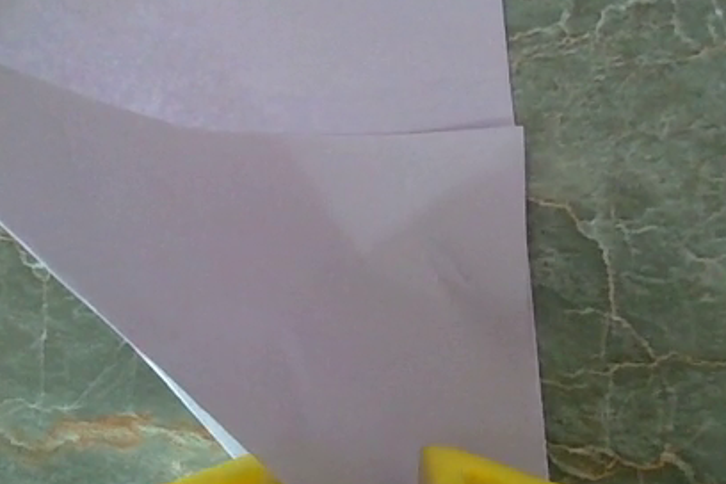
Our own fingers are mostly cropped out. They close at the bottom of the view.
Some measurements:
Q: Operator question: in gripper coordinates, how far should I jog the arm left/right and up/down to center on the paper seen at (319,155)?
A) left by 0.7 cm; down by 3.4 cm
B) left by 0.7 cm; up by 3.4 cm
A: B
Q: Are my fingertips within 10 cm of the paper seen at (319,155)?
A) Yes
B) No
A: A
